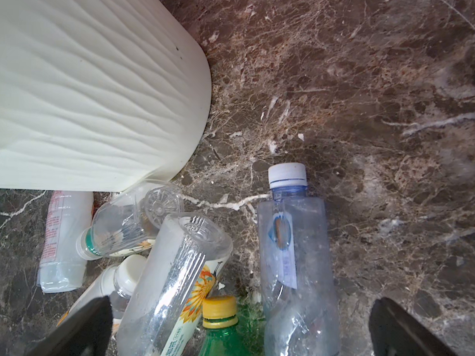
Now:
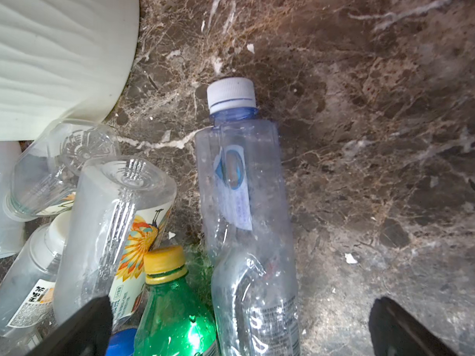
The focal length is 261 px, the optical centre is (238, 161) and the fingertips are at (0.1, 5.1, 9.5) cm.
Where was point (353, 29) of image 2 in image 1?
[385, 131]
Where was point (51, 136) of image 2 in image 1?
[135, 191]
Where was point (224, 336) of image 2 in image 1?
out of view
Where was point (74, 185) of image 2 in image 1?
[153, 234]
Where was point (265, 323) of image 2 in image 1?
out of view
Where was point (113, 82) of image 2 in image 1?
[184, 151]
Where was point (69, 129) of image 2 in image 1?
[149, 187]
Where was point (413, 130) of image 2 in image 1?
[439, 215]
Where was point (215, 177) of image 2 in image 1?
[268, 238]
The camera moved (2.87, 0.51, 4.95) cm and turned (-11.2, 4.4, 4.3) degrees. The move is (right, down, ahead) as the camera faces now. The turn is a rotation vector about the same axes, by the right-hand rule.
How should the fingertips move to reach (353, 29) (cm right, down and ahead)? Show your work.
Match in image 1: (385, 131)
Lens distortion: small, but non-square pixels can throw off triangulation
Estimated depth: about 17.0 cm
Right of the camera: about 7.5 cm
Down from the camera: about -8.0 cm
From the fingertips = (right, down, depth) - fingertips = (7.5, -8.0, 17.0) - (0.1, 5.1, 9.5) = (7.4, -13.1, 7.5) cm
Between the fingers? no
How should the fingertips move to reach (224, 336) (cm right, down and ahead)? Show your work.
Match in image 1: out of view, so can't triangulate
Estimated depth: about 15.8 cm
Right of the camera: about -0.9 cm
Down from the camera: about 9.9 cm
From the fingertips = (right, down, depth) - fingertips = (-0.9, 9.9, 15.8) - (0.1, 5.1, 9.5) = (-1.0, 4.8, 6.3) cm
Between the fingers? no
